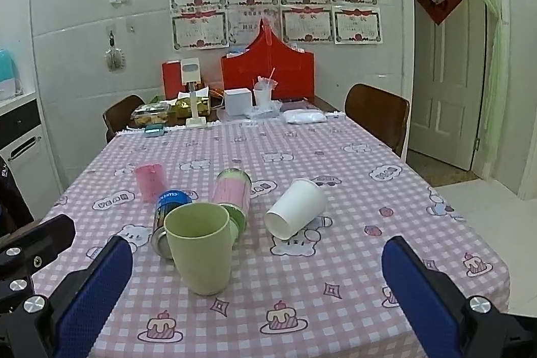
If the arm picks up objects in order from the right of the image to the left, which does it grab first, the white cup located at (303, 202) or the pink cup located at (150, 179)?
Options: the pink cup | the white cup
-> the white cup
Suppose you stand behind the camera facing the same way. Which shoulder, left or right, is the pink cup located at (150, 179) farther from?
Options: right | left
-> right
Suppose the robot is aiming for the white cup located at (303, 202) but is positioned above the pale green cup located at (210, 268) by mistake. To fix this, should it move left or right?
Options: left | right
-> right
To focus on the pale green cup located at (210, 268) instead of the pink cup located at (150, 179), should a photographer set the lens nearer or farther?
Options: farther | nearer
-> nearer
